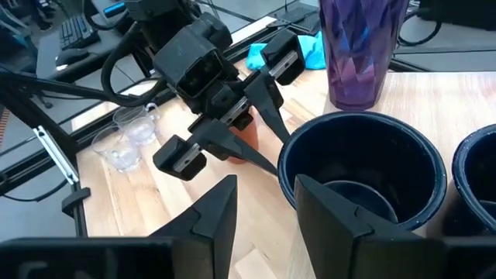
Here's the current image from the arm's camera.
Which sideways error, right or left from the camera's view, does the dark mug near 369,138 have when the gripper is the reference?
right
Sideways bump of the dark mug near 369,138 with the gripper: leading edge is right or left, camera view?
right
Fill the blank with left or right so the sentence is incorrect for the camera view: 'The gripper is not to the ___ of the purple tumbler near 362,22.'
left
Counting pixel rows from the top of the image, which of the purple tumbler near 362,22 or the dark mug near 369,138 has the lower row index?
the purple tumbler
